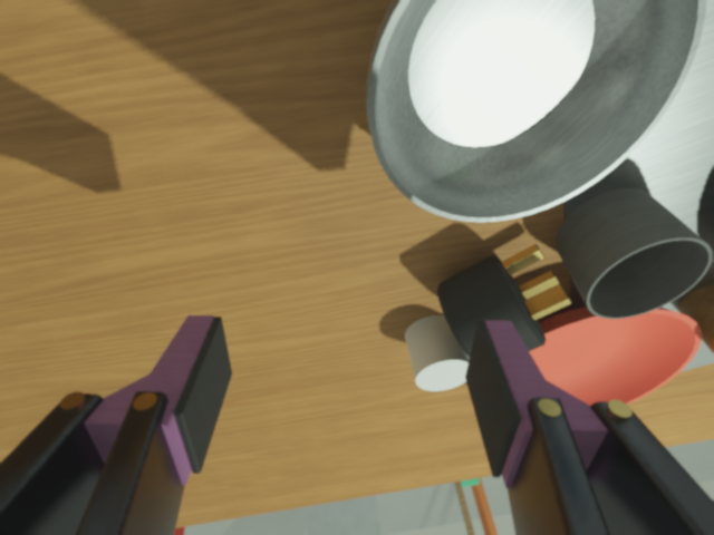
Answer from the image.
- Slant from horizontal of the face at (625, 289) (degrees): 87
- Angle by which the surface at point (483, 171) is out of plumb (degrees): 47
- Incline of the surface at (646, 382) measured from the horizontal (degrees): 55
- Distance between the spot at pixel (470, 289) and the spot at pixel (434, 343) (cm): 5
